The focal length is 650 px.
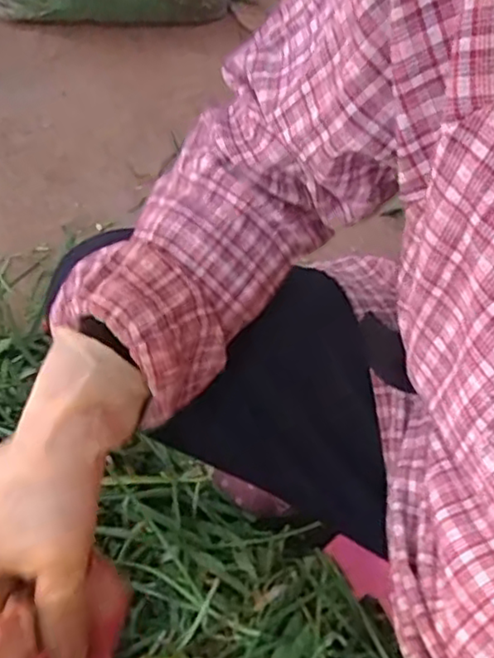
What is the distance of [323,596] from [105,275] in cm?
39.5

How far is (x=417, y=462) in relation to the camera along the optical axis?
1.301 feet

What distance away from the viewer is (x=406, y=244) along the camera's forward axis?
0.337 metres

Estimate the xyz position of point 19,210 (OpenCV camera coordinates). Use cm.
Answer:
(-38.0, -19.9, 104.3)

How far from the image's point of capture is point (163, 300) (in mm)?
346

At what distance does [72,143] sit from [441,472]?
3.201 feet

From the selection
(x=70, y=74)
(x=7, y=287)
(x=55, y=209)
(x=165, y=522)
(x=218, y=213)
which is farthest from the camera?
(x=70, y=74)

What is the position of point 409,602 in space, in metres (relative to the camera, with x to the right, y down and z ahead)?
(0.084, 0.143, 0.363)

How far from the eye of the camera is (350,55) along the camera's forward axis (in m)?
0.284

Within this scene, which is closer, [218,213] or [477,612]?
[477,612]

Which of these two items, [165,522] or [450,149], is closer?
[450,149]

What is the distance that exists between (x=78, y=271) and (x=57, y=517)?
0.453ft

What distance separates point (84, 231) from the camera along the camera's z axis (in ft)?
3.386

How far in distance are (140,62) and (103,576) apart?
3.861 ft

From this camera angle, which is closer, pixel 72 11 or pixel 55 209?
pixel 55 209

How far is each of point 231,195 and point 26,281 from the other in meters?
0.689

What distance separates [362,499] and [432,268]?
0.311 meters

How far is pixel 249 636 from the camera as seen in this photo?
0.582m

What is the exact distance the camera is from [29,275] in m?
0.971

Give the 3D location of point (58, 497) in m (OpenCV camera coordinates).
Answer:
(-0.091, 0.080, 0.312)

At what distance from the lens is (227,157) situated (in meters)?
0.368

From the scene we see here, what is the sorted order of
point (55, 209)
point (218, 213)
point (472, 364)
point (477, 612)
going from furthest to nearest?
point (55, 209), point (218, 213), point (477, 612), point (472, 364)

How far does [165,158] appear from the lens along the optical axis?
1117mm
